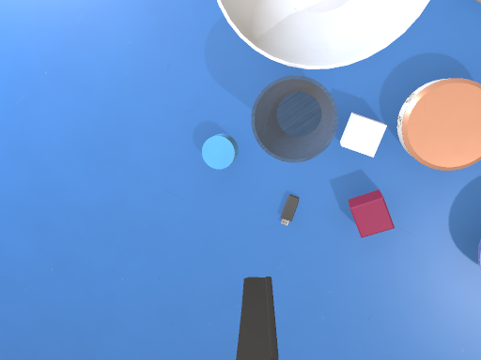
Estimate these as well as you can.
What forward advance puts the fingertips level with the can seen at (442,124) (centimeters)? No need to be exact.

25

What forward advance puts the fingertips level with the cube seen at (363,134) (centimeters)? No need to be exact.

26

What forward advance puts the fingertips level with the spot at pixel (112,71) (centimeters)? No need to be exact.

36

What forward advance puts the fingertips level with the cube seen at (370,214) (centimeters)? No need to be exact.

25

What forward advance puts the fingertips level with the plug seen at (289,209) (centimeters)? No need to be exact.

28

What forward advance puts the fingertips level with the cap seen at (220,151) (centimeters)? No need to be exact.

30

